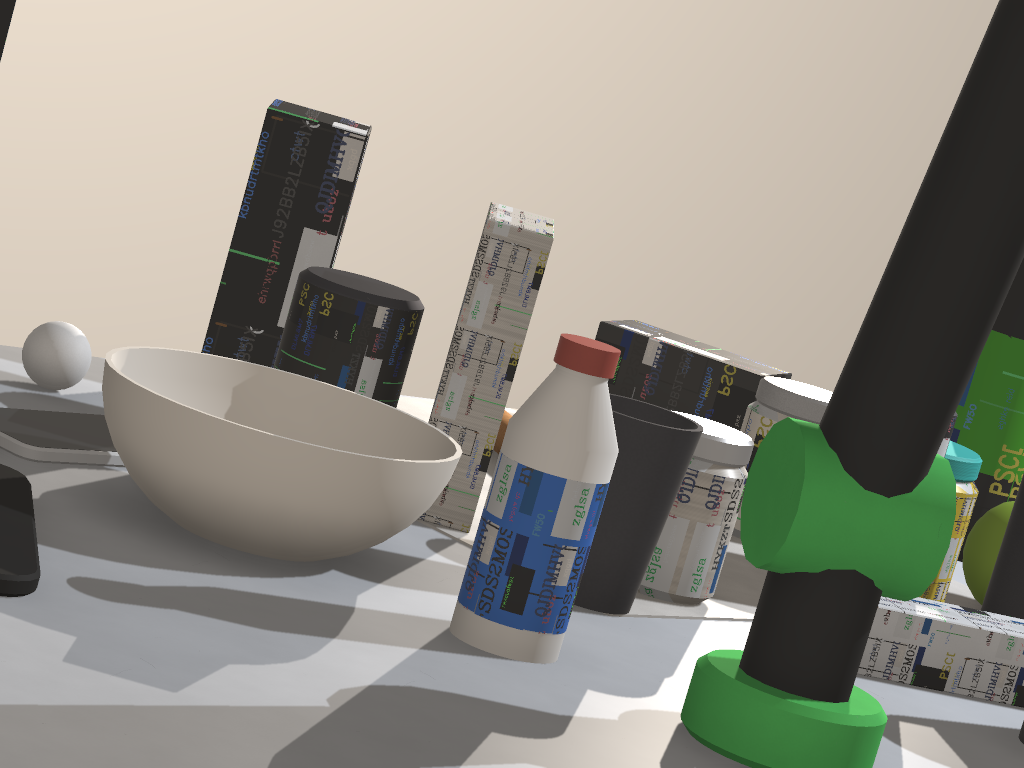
> How much distance separates the camera from the spot at 651,483? Answer in a sentence.
It's about 5.5 feet away.
> So how far is the box located at 487,352 from the bowl located at 264,470? Tell me briefly.
Straight line: 0.8 feet.
> Is the spot at 687,399 more in the foreground than the box located at 487,352? (yes/no)
No
> What's the range from the camera to the bottle located at 542,510? Answer in a sentence.
I'd estimate 5.0 feet.
> What's farther from the viewpoint: the bowl located at 264,470 or the spot at 305,223? Answer in a sentence.
I'd go with the spot at 305,223.
